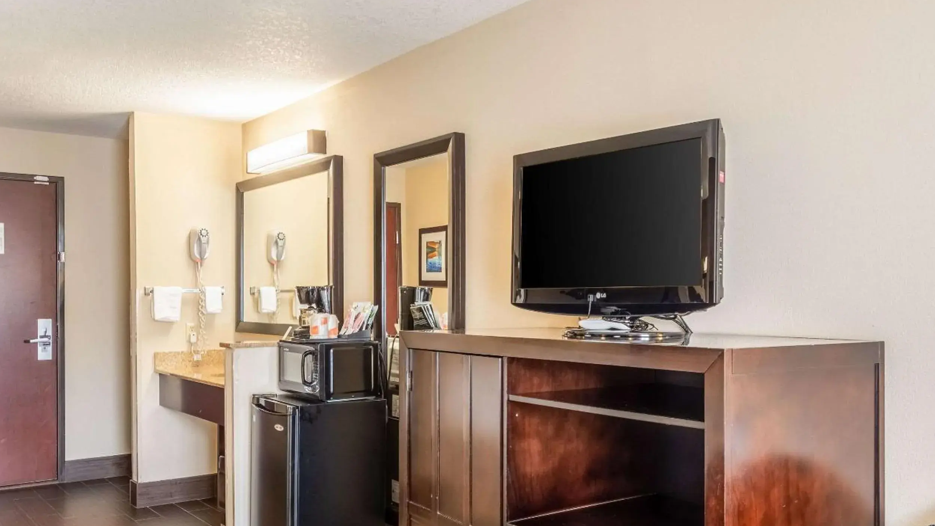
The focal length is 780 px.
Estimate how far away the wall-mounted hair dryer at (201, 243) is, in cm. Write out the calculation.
Edges: (199, 228), (199, 262)
Physical span ≈ 22.2 cm
Span in the image = 262 - 228 = 34 px
Depth = focal length · physical span / span in the image = 780 · 22.2 / 34 = 509.3 cm
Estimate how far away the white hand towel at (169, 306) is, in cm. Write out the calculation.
Edges: (167, 286), (167, 322)
Physical span ≈ 22.3 cm
Span in the image = 322 - 286 = 36 px
Depth = focal length · physical span / span in the image = 780 · 22.3 / 36 = 483.2 cm
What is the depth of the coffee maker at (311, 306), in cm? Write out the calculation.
Edges: (307, 285), (307, 329)
Physical span ≈ 23.3 cm
Span in the image = 329 - 285 = 44 px
Depth = focal length · physical span / span in the image = 780 · 23.3 / 44 = 413.0 cm
